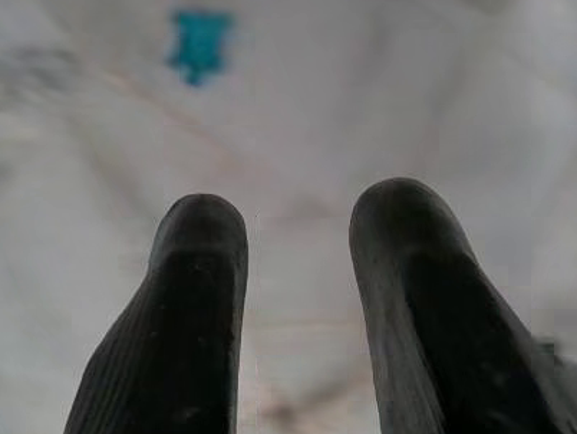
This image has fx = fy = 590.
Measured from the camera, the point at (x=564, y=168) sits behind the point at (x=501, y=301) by 0.569 m.
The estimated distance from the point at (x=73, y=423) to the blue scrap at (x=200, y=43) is 0.646 m.
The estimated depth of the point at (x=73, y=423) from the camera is 0.062 m.
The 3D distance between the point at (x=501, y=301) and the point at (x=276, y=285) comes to 0.574 m.
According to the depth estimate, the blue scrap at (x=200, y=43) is 0.663 m from the camera.
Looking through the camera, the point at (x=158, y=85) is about 0.676 m away.
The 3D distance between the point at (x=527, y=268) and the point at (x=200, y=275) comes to 0.624 m.
